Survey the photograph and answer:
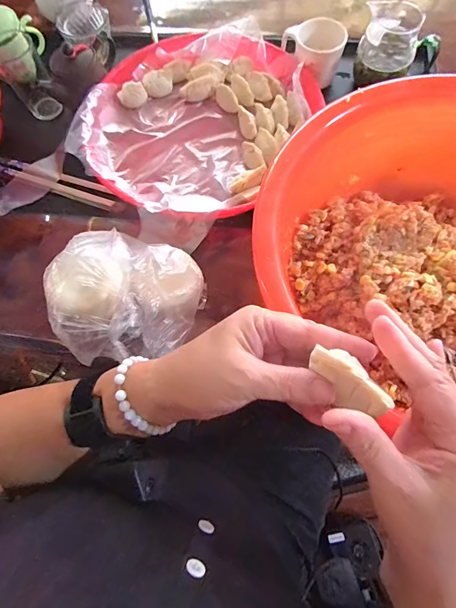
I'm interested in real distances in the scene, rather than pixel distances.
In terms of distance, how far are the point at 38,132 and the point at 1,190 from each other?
0.145 metres

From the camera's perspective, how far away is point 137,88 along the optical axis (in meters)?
0.586

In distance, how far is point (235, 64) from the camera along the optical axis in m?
0.587

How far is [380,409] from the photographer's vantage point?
20.9cm

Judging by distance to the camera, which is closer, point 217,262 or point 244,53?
point 217,262

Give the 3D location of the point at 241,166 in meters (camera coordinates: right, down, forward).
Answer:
(0.020, -0.213, 0.544)

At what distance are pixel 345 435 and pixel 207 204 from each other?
37.0cm

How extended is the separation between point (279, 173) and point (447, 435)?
0.907 ft

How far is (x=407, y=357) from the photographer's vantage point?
0.201 metres

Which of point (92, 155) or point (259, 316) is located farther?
point (92, 155)

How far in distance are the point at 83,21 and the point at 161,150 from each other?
1.007 ft

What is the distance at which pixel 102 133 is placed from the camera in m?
0.557

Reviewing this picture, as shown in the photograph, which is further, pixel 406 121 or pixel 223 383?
pixel 406 121

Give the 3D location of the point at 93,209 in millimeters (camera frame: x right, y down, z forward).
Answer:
(-220, -154, 576)

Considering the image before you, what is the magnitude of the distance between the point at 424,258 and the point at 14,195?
577 mm

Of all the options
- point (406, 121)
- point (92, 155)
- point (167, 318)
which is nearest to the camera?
point (167, 318)

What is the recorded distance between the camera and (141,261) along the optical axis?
0.365m

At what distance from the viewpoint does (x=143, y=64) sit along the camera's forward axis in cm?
59.5

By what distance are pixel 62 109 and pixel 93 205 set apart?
7.82 inches

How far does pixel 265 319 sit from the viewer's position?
0.242 metres

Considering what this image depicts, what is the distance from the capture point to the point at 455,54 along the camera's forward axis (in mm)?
606

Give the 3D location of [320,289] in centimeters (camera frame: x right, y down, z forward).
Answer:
(11.0, -1.8, 42.0)

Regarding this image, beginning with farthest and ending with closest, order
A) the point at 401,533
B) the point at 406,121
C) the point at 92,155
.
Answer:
1. the point at 92,155
2. the point at 406,121
3. the point at 401,533
